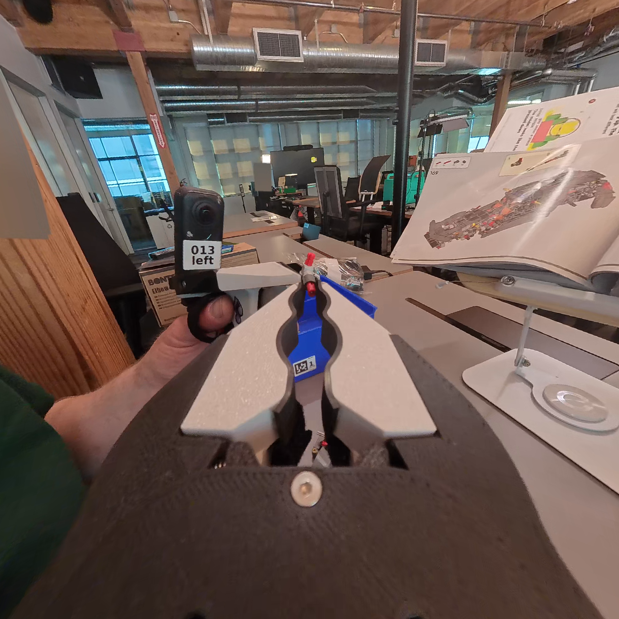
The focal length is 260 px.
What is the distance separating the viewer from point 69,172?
12.359 feet

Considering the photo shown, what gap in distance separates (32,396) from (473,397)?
0.560m

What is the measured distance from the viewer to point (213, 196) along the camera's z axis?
254mm

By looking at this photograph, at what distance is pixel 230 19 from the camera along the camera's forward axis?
3.815 meters

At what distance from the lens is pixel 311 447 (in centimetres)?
33.8

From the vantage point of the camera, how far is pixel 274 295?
0.211 meters

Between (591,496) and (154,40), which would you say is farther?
(154,40)

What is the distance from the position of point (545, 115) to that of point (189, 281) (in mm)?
536

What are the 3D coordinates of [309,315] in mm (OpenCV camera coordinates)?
(0, 14, 592)

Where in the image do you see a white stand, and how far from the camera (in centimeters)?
[552, 402], 34.9 centimeters

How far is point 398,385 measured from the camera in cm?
7.5

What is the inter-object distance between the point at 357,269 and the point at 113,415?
2.072 feet

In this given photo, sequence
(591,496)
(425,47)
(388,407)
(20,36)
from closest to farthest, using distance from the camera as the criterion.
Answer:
(388,407) < (591,496) < (20,36) < (425,47)

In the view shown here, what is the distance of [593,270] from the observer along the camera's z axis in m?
0.243

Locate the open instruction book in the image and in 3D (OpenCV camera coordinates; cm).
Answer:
(519, 214), at (25.6, -11.6, 31.7)

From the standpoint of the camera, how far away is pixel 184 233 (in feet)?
0.819

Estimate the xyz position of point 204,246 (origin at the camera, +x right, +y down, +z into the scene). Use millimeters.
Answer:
(-107, -65, 267)

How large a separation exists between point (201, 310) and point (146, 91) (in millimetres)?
5301

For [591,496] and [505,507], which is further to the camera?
[591,496]
